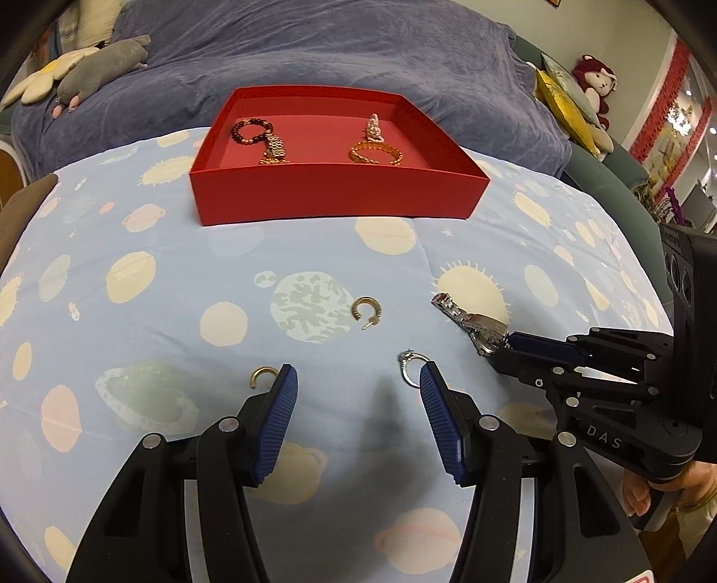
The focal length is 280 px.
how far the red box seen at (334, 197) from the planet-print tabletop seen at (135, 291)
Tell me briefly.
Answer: ~15.9 centimeters
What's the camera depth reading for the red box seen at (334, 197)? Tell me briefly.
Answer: About 19.6 centimeters.
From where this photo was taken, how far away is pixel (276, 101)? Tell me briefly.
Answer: Estimated at 29.3 centimeters.
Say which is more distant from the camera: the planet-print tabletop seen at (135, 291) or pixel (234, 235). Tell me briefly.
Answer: I'd go with pixel (234, 235).
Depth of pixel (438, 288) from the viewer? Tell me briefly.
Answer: Roughly 19.5 centimeters from the viewpoint.
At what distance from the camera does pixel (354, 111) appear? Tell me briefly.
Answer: Estimated at 33.5 centimeters.
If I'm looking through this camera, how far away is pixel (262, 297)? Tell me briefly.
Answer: 16.2 centimeters or so.
